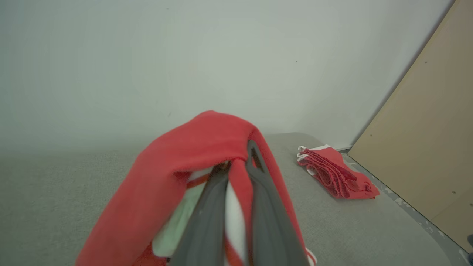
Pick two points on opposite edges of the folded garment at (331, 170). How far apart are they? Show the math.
Actual size ~ 17.1 cm
Endpoints: (305, 147), (363, 198)
Size in the image = sqrt((363 - 305)**2 + (198 - 147)**2) = 77 px
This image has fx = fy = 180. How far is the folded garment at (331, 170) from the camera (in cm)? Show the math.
Distance = focal length * actual size / size in the image = 180 * 17.1 / 77 = 40.0 cm
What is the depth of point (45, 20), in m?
0.276
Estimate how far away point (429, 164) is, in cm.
92.6
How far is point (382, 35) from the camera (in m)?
0.715
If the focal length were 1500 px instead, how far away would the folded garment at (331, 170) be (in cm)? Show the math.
Distance = focal length * actual size / size in the image = 1500 * 17.1 / 77 = 333.1 cm
